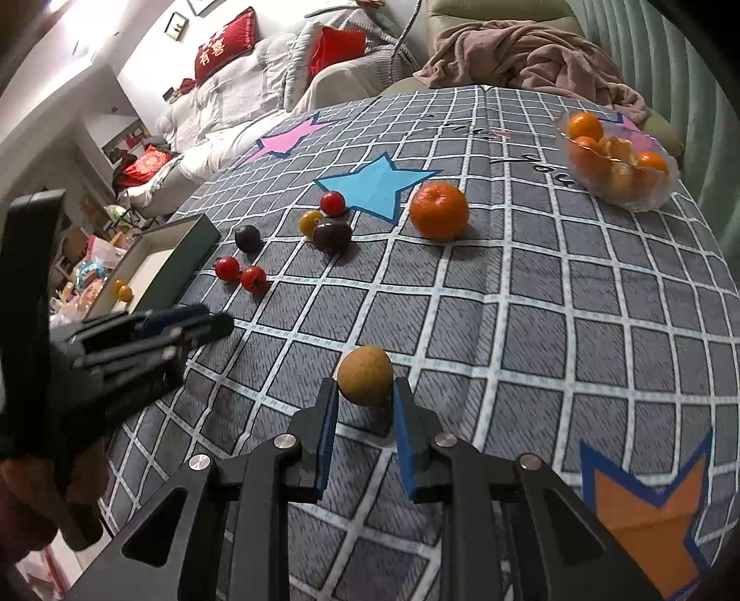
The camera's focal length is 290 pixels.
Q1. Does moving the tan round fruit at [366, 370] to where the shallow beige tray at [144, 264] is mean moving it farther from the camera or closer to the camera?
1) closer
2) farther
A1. 2

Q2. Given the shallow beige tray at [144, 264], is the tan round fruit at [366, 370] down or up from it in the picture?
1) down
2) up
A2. 1

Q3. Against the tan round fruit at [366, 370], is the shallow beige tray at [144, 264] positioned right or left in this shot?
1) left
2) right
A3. 1

